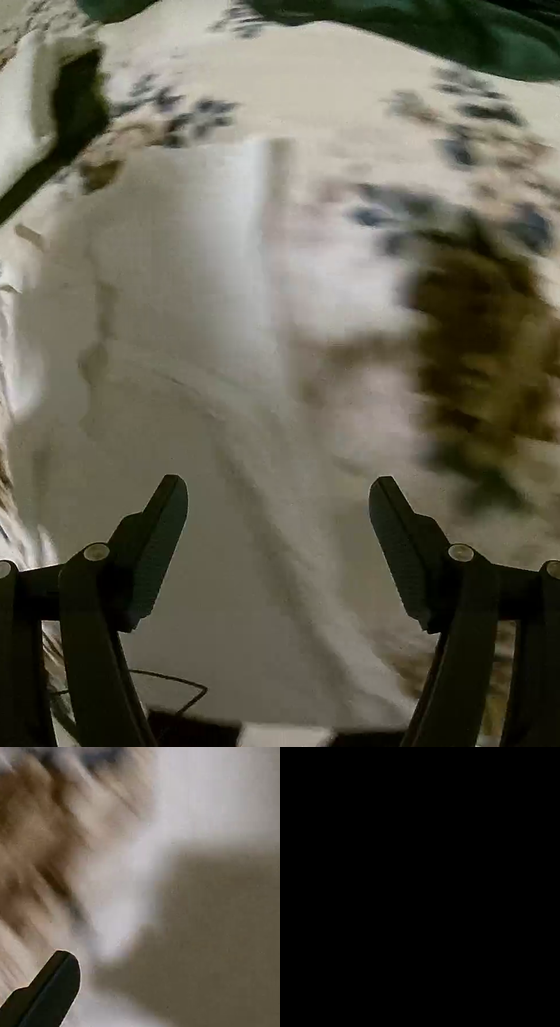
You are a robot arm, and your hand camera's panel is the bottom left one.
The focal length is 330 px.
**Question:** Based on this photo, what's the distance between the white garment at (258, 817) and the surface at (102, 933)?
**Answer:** 14.3 cm

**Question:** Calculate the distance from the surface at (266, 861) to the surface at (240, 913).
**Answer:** 4.4 cm

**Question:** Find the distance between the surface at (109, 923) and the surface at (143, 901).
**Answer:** 2.7 cm

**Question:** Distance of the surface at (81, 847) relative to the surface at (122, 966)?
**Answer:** 9.0 cm

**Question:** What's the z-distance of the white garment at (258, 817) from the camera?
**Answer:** 23.0 cm

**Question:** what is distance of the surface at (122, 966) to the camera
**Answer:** 21.3 cm

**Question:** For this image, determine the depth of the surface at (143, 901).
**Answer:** 22.3 cm

